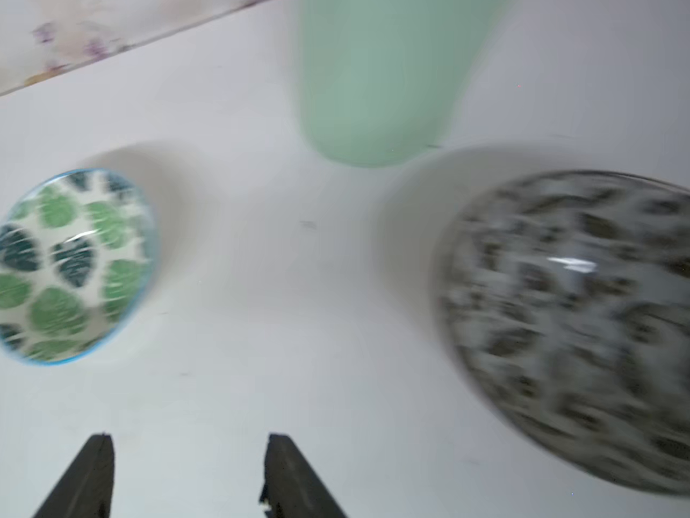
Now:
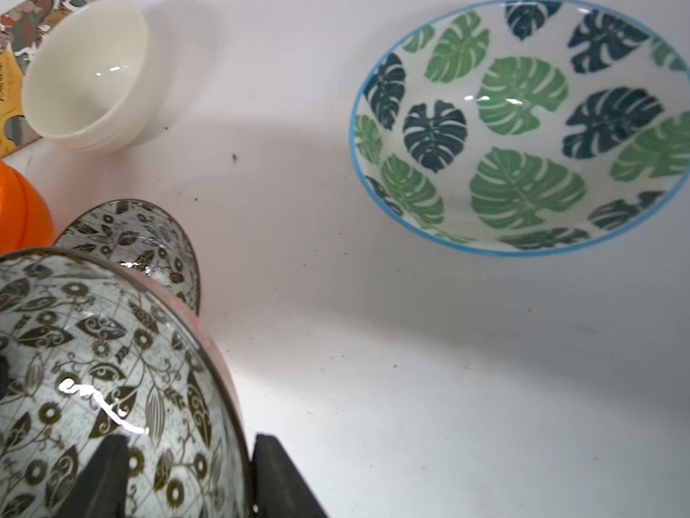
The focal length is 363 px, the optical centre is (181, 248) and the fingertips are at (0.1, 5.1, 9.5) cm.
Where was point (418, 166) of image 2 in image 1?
[69, 288]
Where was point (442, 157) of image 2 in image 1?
[80, 278]
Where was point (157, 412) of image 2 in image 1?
out of view
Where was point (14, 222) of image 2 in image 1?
out of view
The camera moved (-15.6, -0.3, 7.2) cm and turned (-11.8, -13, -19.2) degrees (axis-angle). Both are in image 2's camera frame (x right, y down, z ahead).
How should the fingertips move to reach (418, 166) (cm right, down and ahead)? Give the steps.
Match in image 1: (69, 288)
Lens distortion: small
Corrected for the turn = (69, 288) rotated by (11.8, 13, 19.2) degrees = (159, 190)
Disparity in x = 159 - 418 = -259 px
Pixels from centre = 159 - 181 = -22 px
Depth = (focal length * move right - pixels from centre * move ahead) / disparity = (363 * (-15.6) - (-22) * 7.2) / (-259) = (-5662.8 - (-158.4)) / (-259) = -5504.4 / (-259) = 21.3 cm
Right of the camera: about 13.9 cm
Down from the camera: about -4.5 cm
Offset = (right, down, depth) - fingertips = (13.9, -4.5, 21.3) - (0.1, 5.1, 9.5) = (13.8, -9.6, 11.8) cm
Between the fingers? no
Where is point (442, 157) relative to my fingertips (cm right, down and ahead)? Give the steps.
Match in image 1: (80, 278)
Lens distortion: small
Corrected for the turn = (80, 278) rotated by (11.8, 13, 19.2) degrees = (171, 184)
Disparity in x = 171 - 442 = -271 px
Pixels from centre = 171 - 181 = -10 px
Depth = (focal length * move right - pixels from centre * move ahead) / disparity = (363 * (-15.6) - (-10) * 7.2) / (-271) = (-5662.8 - (-72)) / (-271) = -5590.8 / (-271) = 20.6 cm
Right of the camera: about 14.8 cm
Down from the camera: about -4.8 cm
Offset = (right, down, depth) - fingertips = (14.8, -4.8, 20.6) - (0.1, 5.1, 9.5) = (14.7, -9.9, 11.1) cm
Between the fingers? no
